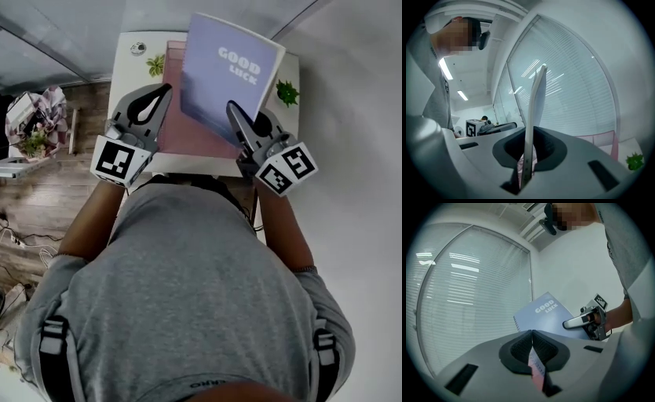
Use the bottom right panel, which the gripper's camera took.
What distance is the surface at column 496, row 324 from the camera at?
Roughly 0.395 m from the viewpoint.
The surface at column 575, row 291 — depth?
Roughly 0.577 m from the viewpoint.
Estimate depth: the surface at column 578, row 269.
The depth is 0.556 m.
Determine the distance from the surface at column 541, row 263 to the surface at column 552, row 287.
Looks like 0.614 m.
Between the surface at column 499, row 312 and the surface at column 578, row 269, what's the distance?
I'd say 0.985 m.
What's the distance to the surface at column 541, row 263 from the camera position?
Maybe 1.044 m.
